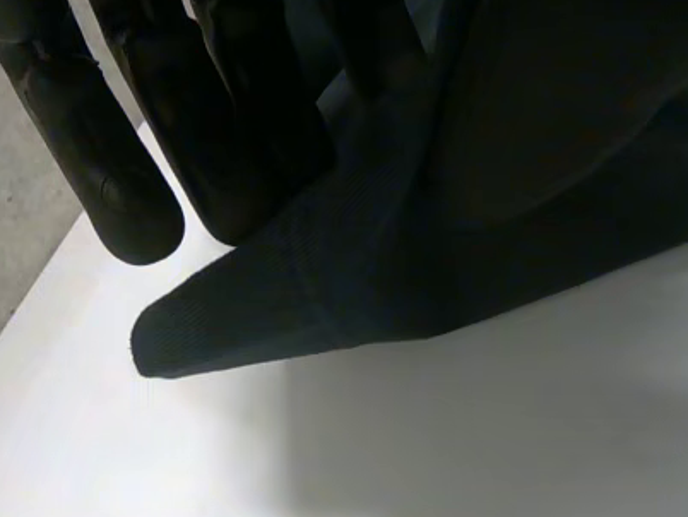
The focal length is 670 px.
As for the spot at pixel 113,317 and the spot at pixel 11,225, the farther away is the spot at pixel 11,225.
The nearer to the camera, of the spot at pixel 26,297 and the spot at pixel 50,358, is the spot at pixel 50,358.
The Euclidean distance from the spot at pixel 113,317 to the spot at pixel 35,267 measures 229 mm.
The depth at the spot at pixel 35,267 is 516 mm.
The distance from the camera to the spot at pixel 40,146 is 519 mm.
From where the picture was taken, the spot at pixel 60,261 is about 489 mm away.
The spot at pixel 26,297 and the spot at pixel 40,146 sit about 119 mm from each other.
The spot at pixel 60,261 and the spot at pixel 50,358 are 143 mm apart.
